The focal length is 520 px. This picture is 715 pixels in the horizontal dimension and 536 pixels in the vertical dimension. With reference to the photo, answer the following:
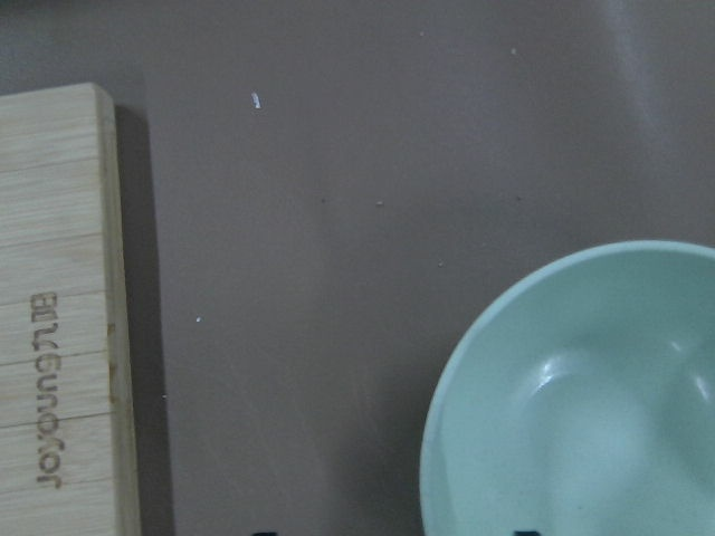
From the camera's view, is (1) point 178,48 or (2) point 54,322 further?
(1) point 178,48

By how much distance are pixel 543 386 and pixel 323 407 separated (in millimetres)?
83

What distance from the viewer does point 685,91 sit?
0.22 meters

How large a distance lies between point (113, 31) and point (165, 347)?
0.14 meters

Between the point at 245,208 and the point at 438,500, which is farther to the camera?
the point at 245,208

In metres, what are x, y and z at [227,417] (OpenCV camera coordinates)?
(-0.050, 0.056, 0.200)

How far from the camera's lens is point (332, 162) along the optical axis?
0.22m

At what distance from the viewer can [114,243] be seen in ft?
0.66

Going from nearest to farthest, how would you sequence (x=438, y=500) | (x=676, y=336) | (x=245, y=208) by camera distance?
(x=438, y=500) → (x=676, y=336) → (x=245, y=208)

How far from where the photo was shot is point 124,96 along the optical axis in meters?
0.22

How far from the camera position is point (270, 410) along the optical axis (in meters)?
0.20

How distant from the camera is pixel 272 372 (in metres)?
0.20

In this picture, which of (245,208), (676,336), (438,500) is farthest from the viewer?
(245,208)

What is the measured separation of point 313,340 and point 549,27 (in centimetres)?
16.8

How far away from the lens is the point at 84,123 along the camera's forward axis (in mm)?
203

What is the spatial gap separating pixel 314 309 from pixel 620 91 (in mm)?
158

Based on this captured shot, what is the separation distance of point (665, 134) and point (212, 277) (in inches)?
7.70

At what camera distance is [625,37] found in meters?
0.22

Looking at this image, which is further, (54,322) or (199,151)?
(199,151)

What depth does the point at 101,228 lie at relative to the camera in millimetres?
196

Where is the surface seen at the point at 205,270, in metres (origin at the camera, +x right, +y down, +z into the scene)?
(-0.062, 0.000, 0.210)

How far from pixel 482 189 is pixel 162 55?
149 mm

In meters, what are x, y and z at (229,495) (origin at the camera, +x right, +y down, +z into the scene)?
(-0.048, 0.084, 0.195)
